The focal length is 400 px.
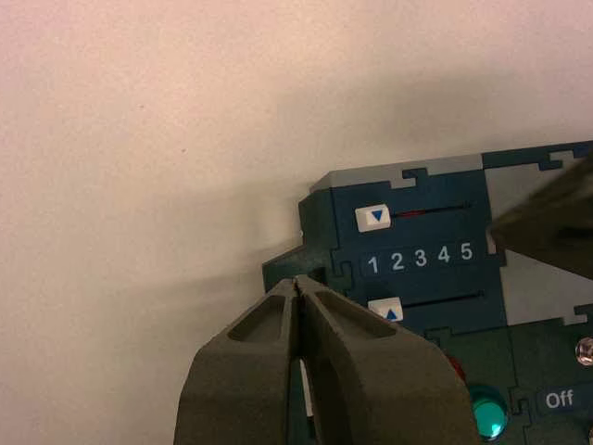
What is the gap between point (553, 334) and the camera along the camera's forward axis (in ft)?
0.89

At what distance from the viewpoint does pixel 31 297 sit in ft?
1.02

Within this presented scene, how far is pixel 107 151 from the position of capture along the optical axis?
325 mm

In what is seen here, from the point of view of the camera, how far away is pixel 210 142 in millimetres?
336

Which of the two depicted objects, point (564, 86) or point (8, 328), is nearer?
point (8, 328)

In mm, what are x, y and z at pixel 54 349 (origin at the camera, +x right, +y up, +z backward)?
(-197, -104, -310)

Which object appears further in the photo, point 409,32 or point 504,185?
point 409,32

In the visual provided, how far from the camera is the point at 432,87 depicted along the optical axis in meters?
0.36

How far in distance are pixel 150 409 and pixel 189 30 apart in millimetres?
321

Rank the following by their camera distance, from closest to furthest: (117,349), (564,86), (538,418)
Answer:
(538,418)
(117,349)
(564,86)

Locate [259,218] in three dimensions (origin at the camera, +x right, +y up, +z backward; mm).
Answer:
(-31, 3, -337)

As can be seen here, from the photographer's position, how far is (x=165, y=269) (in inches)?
12.79

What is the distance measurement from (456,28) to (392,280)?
25.2 centimetres

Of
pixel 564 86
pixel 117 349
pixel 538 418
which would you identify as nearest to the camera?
pixel 538 418

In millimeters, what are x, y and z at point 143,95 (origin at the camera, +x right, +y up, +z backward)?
(-130, 108, -331)

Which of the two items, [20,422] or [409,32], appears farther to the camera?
[409,32]

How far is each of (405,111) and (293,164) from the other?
0.11 metres

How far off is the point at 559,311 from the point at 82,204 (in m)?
0.36

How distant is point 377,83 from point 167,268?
24.0 centimetres

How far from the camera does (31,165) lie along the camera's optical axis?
0.32 m

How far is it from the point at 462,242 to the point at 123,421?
0.959ft

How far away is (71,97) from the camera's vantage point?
324mm

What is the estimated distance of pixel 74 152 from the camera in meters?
0.32
